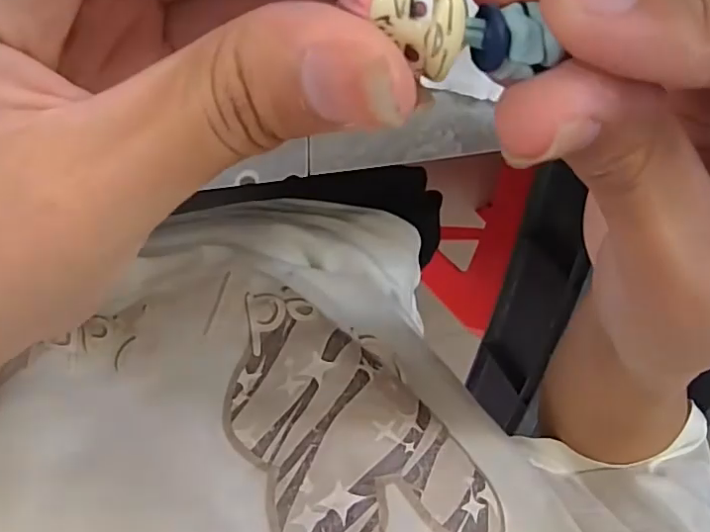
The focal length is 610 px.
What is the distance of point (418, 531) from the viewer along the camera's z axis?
188 mm

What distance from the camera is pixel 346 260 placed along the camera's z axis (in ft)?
1.040

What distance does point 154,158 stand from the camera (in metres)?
0.076

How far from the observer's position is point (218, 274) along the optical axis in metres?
0.248

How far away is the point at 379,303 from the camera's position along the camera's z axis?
31.0 cm

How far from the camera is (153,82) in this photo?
7.8 cm
